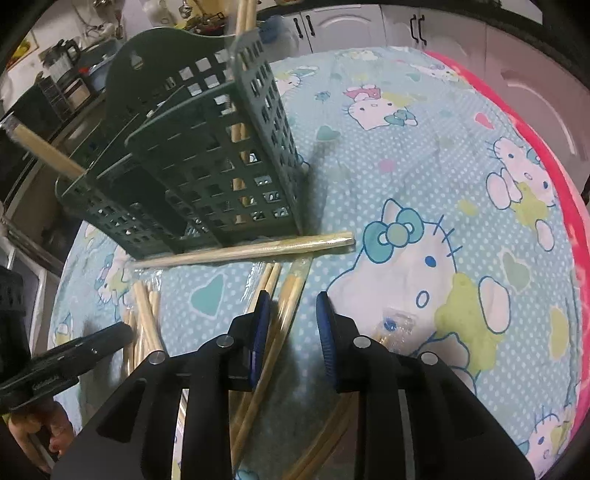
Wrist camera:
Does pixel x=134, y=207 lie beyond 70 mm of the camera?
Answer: yes
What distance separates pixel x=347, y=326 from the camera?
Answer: Looks like 8.8 cm.
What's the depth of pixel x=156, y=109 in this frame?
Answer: The depth is 9.3 cm.
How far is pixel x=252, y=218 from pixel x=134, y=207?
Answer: It comes to 8.2 cm.
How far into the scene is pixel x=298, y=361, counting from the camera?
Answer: I'd say 11.0 cm.
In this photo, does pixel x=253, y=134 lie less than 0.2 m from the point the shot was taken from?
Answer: yes
